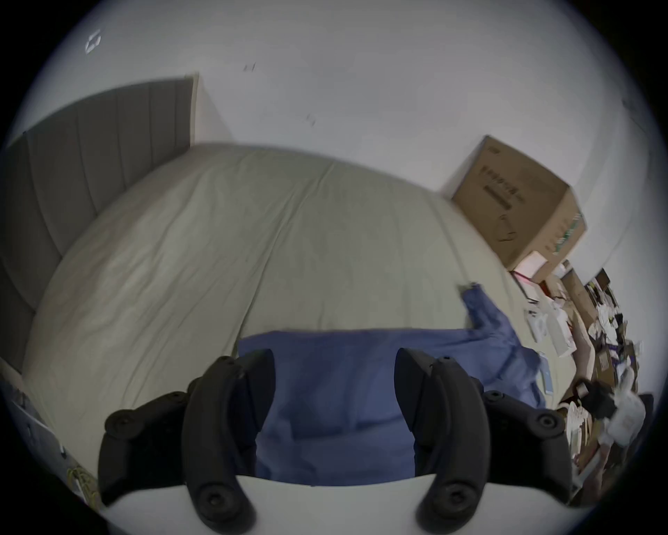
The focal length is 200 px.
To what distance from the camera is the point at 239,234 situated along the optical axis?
1.134 ft

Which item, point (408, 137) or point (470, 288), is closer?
point (470, 288)

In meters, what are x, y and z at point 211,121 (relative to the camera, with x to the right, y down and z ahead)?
(-0.583, -0.700, 0.648)

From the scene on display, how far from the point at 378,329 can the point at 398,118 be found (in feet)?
3.10

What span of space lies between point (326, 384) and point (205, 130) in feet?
3.67

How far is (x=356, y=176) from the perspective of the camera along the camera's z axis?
74.1cm

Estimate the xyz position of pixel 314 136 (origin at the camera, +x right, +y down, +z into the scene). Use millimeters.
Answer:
(-92, -617, 789)

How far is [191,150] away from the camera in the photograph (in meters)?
0.60

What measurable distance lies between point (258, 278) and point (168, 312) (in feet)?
0.48

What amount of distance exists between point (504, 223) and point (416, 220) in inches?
20.46

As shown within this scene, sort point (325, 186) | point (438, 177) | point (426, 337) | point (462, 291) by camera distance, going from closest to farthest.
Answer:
point (426, 337) → point (462, 291) → point (325, 186) → point (438, 177)

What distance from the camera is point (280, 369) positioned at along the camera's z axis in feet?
0.69

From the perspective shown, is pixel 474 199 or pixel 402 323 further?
pixel 474 199

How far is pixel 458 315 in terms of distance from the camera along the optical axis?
363 mm

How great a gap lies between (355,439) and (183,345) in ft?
0.78

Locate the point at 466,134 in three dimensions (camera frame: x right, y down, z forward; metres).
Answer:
(0.713, -0.726, 0.752)

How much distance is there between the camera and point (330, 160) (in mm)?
814

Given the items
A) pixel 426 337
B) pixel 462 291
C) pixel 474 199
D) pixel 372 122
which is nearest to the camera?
pixel 426 337

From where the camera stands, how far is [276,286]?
11.59 inches

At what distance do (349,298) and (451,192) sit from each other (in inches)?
44.36

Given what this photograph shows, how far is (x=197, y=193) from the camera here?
40.0 centimetres

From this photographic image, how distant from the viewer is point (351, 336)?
10.59 inches

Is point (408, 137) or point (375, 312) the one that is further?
point (408, 137)
